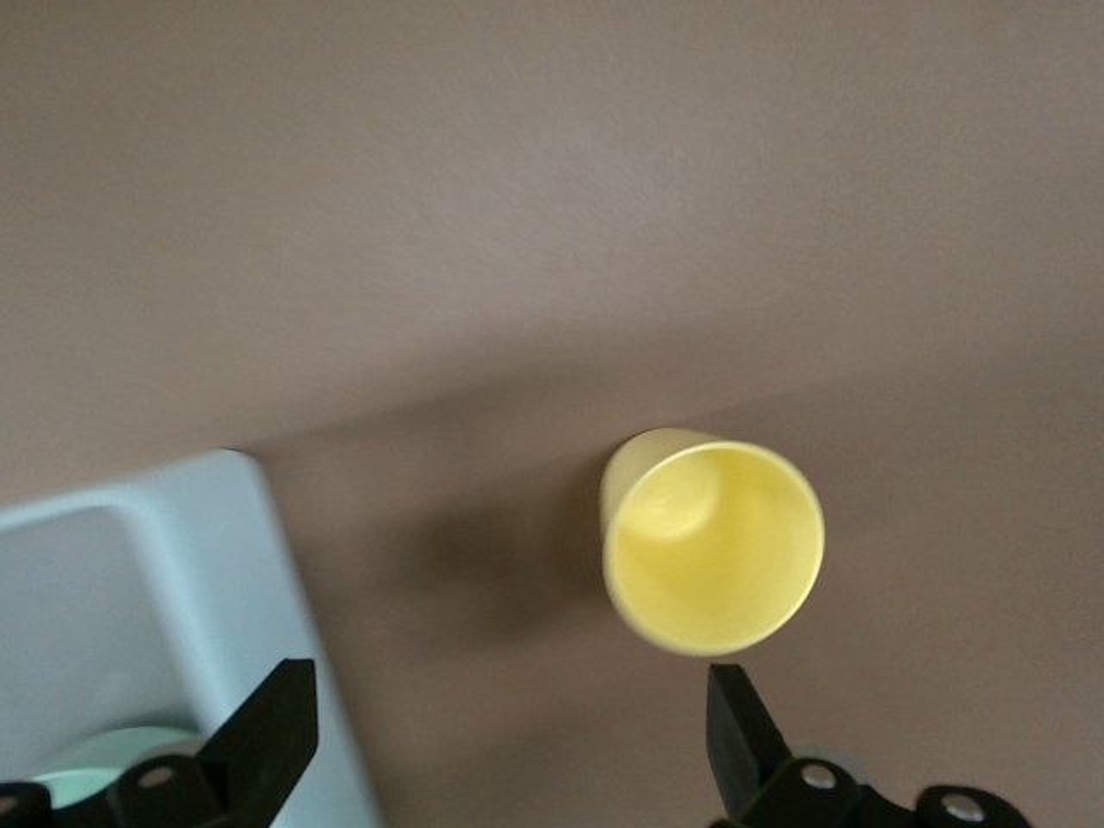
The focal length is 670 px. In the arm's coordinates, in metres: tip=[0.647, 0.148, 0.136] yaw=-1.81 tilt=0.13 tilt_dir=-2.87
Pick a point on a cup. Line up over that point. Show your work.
Cup: pixel (711, 518)
Going straight down, the gripper lands at: (514, 495)
Error right in the picture ≈ 0.089 m
Error up in the picture ≈ -0.012 m
Picture right, in the arm's axes = (cos(yaw), sin(yaw)) = (cos(-1.81), sin(-1.81)) = (-0.237, -0.972)
Picture up, in the arm's axes = (-sin(yaw), cos(yaw)) = (0.972, -0.237)
Move = error right · picture right + error up · picture up = 0.089 · (-0.237, -0.972) + (-0.012) · (0.972, -0.237) = (-0.033, -0.084) m
New position = tip + move = (0.647, 0.148) + (-0.033, -0.084) = (0.614, 0.064) m
Length of the move = √((-0.033)² + (-0.084)²) = 0.090 m
Lined up before moving (within 0.02 m)? 0.090 ≥ 0.02, so no
